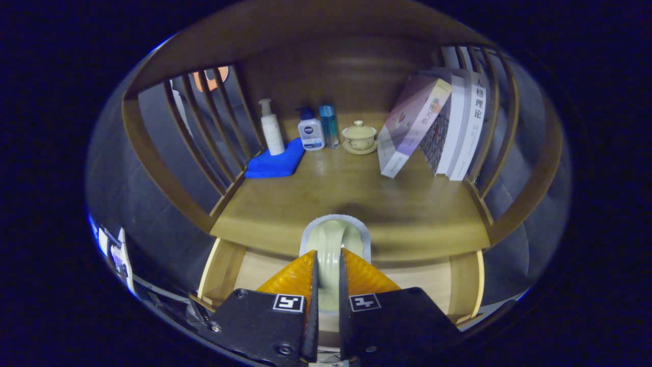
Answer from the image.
Question: How wide is the lidded tea cup, so I know how far to open the claw? Give it in m.
Answer: around 0.073 m

Question: Say which is more distant from the camera: the white pump bottle at (271,131) or the open drawer.
Answer: the white pump bottle

Question: Out of the lidded tea cup and the wooden countertop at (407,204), which is closer in?
Answer: the wooden countertop

